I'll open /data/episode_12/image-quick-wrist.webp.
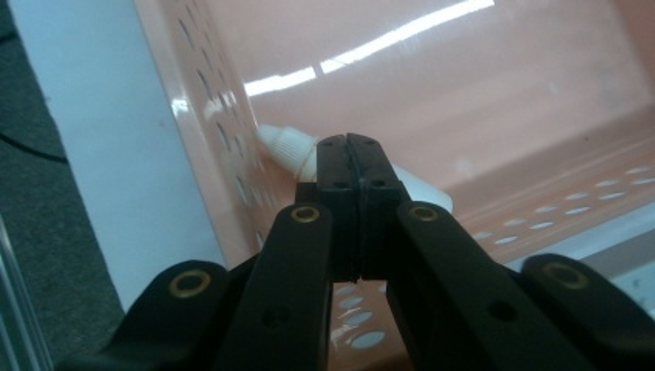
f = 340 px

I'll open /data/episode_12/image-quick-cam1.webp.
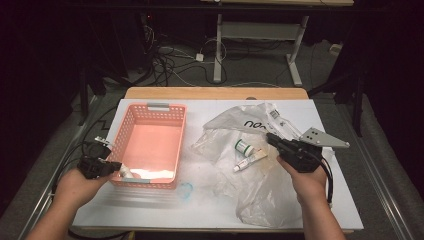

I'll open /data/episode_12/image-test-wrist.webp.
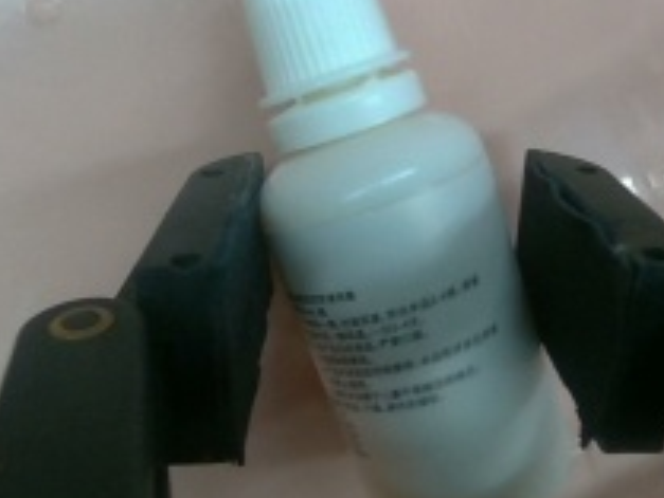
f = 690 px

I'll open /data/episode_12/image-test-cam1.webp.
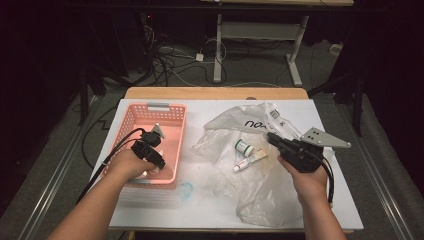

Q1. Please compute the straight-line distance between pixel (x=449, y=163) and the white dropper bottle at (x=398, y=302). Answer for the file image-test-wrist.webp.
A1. 0.7 inches.

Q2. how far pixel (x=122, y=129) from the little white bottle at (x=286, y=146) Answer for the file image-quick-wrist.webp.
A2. 3.0 inches.

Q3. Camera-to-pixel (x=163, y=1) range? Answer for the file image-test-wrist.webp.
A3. 4.0 inches.

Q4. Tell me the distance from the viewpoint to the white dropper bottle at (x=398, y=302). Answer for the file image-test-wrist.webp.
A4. 3.4 inches.

